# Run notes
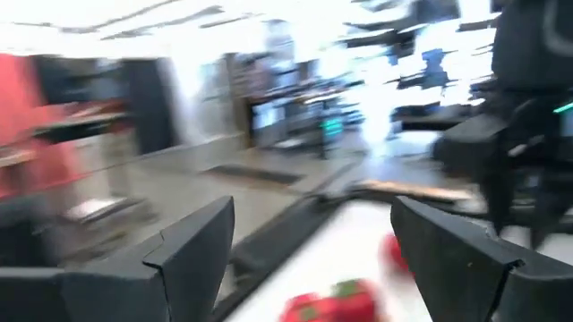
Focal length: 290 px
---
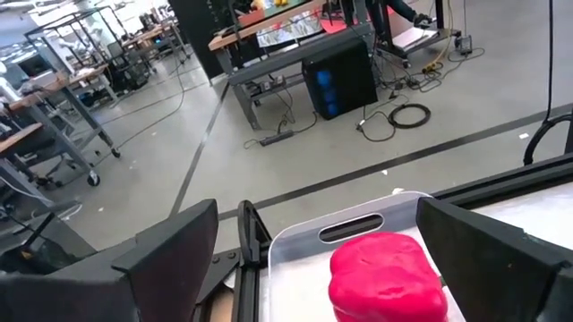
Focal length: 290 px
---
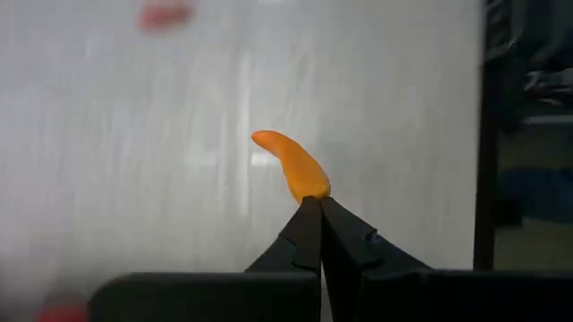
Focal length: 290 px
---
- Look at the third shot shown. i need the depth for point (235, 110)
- The depth is 0.28 meters.
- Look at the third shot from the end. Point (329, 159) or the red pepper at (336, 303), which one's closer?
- The red pepper at (336, 303) is nearer the lens.
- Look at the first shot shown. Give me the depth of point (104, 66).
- The camera is 2.52 meters from point (104, 66).
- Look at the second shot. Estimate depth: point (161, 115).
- The camera is 4.02 meters from point (161, 115).
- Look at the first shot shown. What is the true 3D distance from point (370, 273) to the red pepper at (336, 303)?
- roughly 0.16 meters
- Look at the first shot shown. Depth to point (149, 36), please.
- That's 4.43 meters.
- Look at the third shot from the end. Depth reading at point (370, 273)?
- It's roughly 0.51 meters from the lens.
